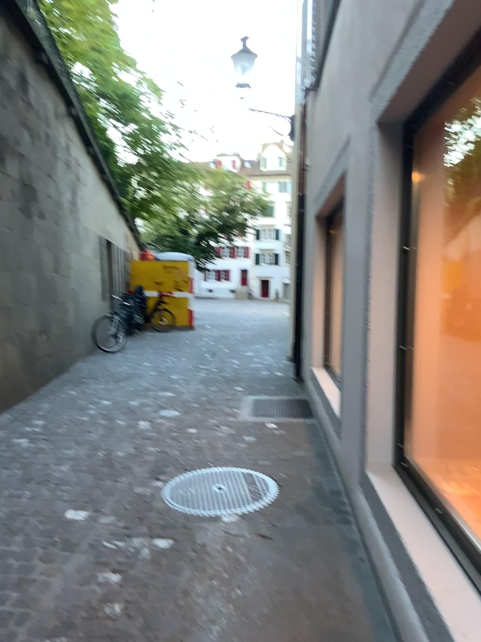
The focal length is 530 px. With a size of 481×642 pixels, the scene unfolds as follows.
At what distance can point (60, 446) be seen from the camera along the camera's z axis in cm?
411

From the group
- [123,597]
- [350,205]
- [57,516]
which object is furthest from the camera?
[350,205]

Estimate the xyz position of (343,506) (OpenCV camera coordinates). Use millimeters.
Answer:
(589, 1094, 3029)

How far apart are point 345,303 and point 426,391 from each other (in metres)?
0.80

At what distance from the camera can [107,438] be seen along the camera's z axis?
4.36m

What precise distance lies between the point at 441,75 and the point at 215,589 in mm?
2286

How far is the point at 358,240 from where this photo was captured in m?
2.93

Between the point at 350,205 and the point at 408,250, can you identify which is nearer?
the point at 408,250

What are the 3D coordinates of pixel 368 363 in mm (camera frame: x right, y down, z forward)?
(648, 250, 2680)

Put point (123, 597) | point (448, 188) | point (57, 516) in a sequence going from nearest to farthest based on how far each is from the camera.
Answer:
point (123, 597) → point (448, 188) → point (57, 516)

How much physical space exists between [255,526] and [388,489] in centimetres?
79

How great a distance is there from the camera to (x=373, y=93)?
2547 millimetres

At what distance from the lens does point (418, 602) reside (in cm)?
171

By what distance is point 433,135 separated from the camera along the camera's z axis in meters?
2.56

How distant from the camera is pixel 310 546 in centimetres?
260

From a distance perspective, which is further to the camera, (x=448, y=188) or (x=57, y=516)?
(x=57, y=516)

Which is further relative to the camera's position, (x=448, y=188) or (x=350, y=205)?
(x=350, y=205)

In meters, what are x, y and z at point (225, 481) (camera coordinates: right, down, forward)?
(-0.09, 1.09, 3.48)

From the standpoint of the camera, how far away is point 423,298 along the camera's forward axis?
2.59 m

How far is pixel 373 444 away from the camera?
8.79ft

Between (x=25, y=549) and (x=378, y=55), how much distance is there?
287 cm

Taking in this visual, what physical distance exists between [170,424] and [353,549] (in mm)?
2618

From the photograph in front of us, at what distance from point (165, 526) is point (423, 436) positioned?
4.67ft
